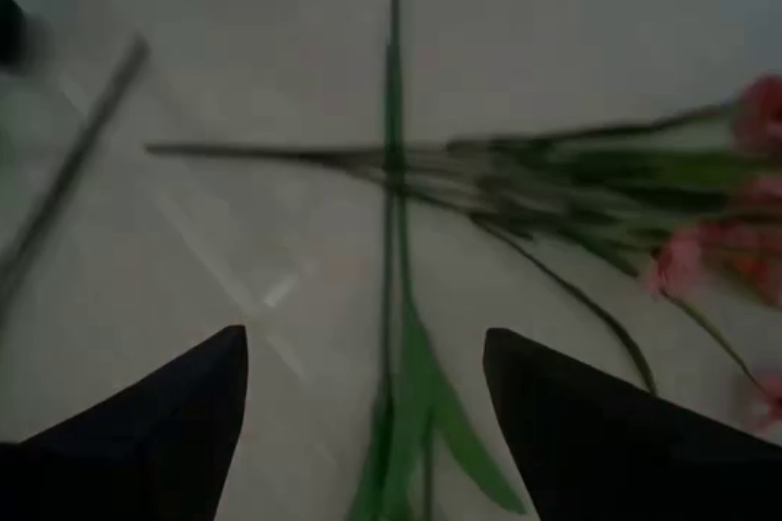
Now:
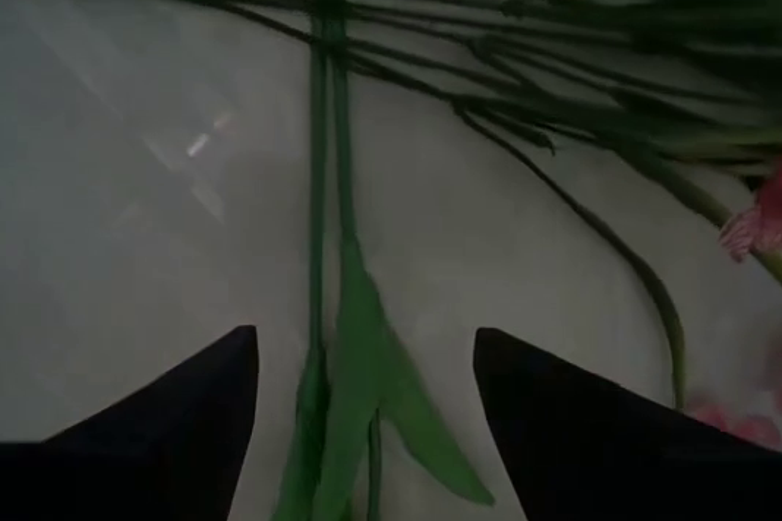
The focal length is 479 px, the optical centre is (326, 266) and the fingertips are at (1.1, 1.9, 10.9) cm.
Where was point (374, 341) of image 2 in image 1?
[425, 369]
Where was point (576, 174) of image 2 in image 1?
[554, 258]
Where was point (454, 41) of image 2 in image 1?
[468, 186]
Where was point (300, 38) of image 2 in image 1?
[378, 184]
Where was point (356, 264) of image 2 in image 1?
[414, 317]
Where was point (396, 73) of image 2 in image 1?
[433, 205]
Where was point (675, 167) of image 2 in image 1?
[610, 247]
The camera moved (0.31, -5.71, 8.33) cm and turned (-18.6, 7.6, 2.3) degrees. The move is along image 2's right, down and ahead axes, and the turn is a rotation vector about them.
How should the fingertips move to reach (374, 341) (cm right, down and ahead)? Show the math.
Same point in image 1: (425, 369)
Lens distortion: small
With the camera's turn undone = (425, 369) rotated by (18.6, -7.6, -2.3) degrees = (359, 208)
Shift in y = 208 - 341 = -133 px
Pixels from centre = 208 - 266 = -58 px
Depth = (focal length * move down - pixels from centre * move ahead) / shift = (479 * (-5.71) - (-58) * 8.33) / (-133) = (-2735.09 - (-483.14)) / (-133) = -2251.95 / (-133) = 16.9 cm
Right of the camera = (x - centre x) * depth / focal length = (374 - 326) * 16.9 / 479 = 1.7 cm
Down from the camera = (y - centre y) * depth / focal length = (341 - 266) * 16.9 / 479 = 2.6 cm
From the fingertips = (right, down, depth) - fingertips = (1.7, 2.6, 16.9) - (1.1, 1.9, 10.9) = (0.6, 0.7, 6.0) cm
Between the fingers? no
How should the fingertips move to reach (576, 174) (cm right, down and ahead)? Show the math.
Same point in image 1: (554, 258)
Lens distortion: small
With the camera's turn undone = (554, 258) rotated by (18.6, -7.6, -2.3) degrees = (488, 92)
Shift in x = 488 - 576 = -88 px
Pixels from centre = 488 - 326 = 162 px
Depth = (focal length * move right - pixels from centre * move ahead) / shift = (479 * 0.31 - 162 * 8.33) / (-88) = (148.49 - 1349.46) / (-88) = -1200.97 / (-88) = 13.6 cm
Right of the camera = (x - centre x) * depth / focal length = (576 - 326) * 13.6 / 479 = 7.1 cm
Down from the camera = (y - centre y) * depth / focal length = (174 - 266) * 13.6 / 479 = -2.6 cm
From the fingertips = (right, down, depth) - fingertips = (7.1, -2.6, 13.6) - (1.1, 1.9, 10.9) = (6.0, -4.5, 2.7) cm
Between the fingers? no
